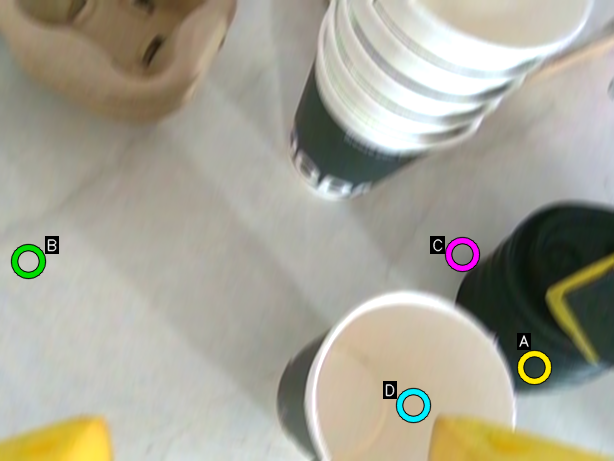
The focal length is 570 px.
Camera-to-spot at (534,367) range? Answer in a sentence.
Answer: The spot at (534,367) is at a depth of 31 centimetres.
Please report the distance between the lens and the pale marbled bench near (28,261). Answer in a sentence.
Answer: The estimated depth of the pale marbled bench near (28,261) from the camera is 30 centimetres.
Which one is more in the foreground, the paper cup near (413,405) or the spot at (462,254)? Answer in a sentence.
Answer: For the paper cup near (413,405) versus the spot at (462,254), closer to the camera is the paper cup near (413,405).
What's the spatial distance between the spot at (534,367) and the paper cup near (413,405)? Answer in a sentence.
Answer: From the spot at (534,367) to the paper cup near (413,405) it is 7 centimetres.
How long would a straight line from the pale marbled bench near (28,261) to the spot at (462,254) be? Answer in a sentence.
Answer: The distance from the pale marbled bench near (28,261) to the spot at (462,254) is 27 centimetres.
